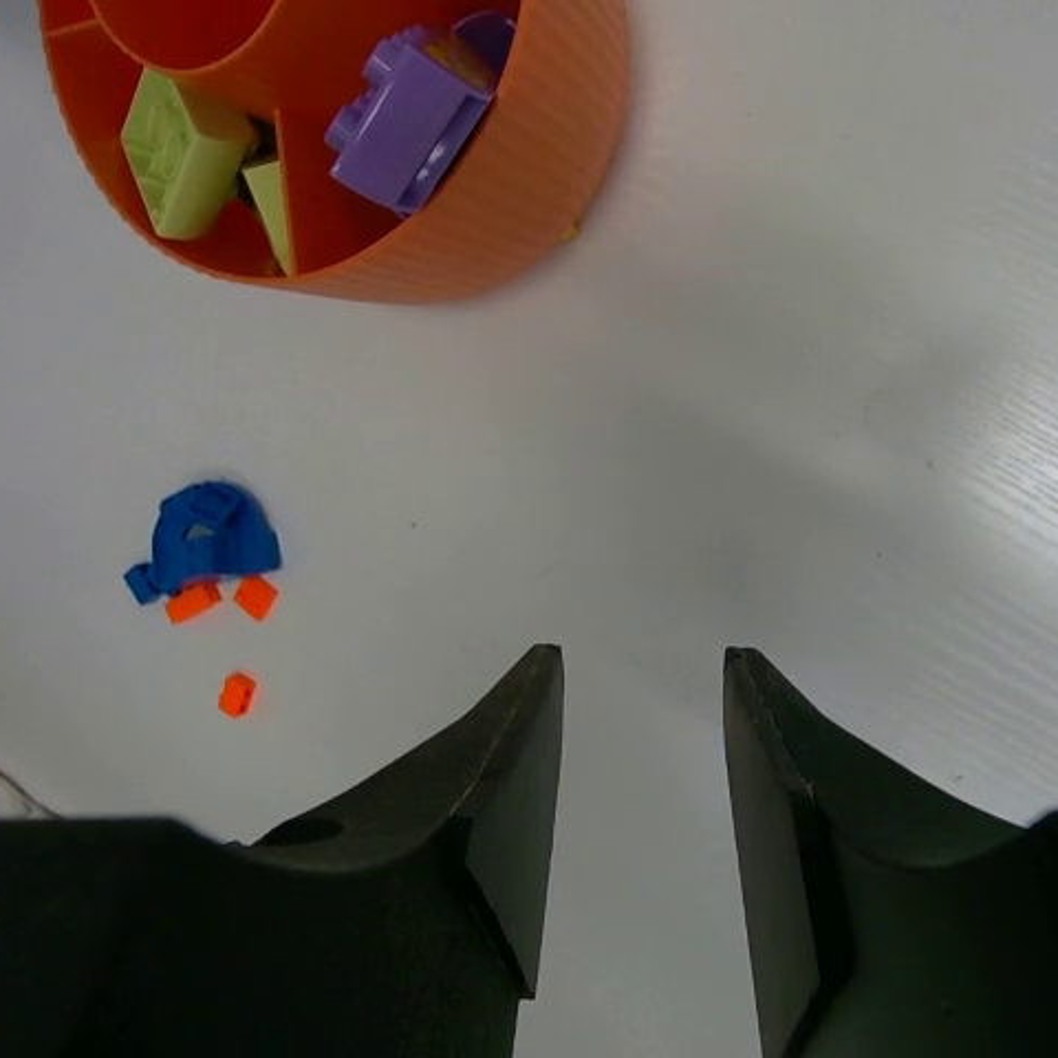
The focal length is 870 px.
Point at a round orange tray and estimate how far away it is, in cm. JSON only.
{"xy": [285, 60], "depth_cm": 19.8}
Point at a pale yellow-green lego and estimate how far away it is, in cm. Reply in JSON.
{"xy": [267, 175], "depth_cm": 22.5}
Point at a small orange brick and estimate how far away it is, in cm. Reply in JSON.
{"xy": [197, 596], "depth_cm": 36.1}
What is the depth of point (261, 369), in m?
0.34
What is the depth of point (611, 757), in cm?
32.0
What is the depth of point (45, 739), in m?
0.41
